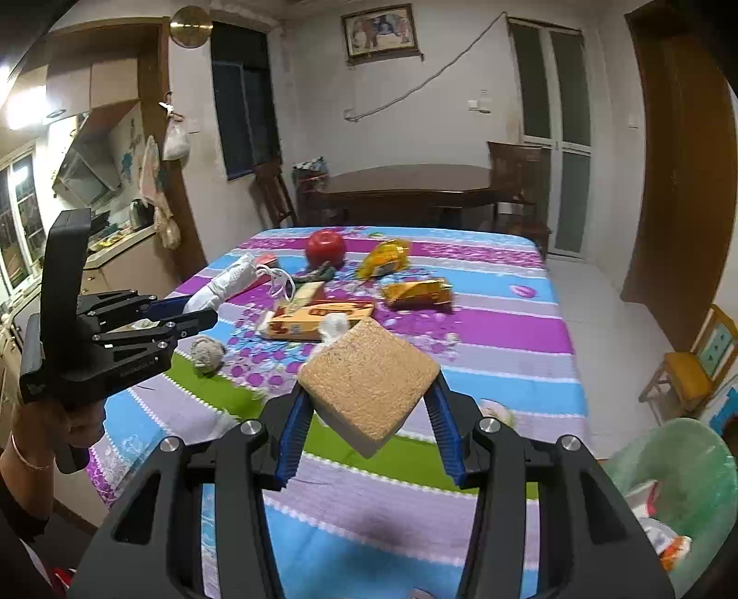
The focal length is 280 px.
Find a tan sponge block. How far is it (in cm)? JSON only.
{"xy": [365, 383], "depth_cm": 10.0}
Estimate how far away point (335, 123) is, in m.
1.948
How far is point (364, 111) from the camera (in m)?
1.832
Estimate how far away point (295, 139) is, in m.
2.064
